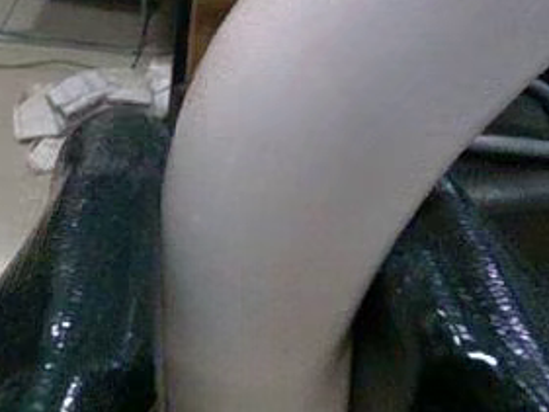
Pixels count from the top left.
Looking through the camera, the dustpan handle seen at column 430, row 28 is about 60 millimetres away.
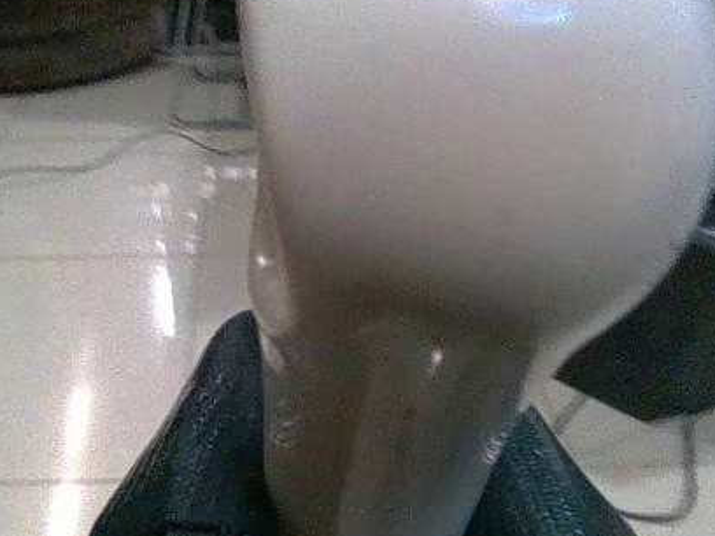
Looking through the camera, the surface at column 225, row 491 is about 60 millimetres away.
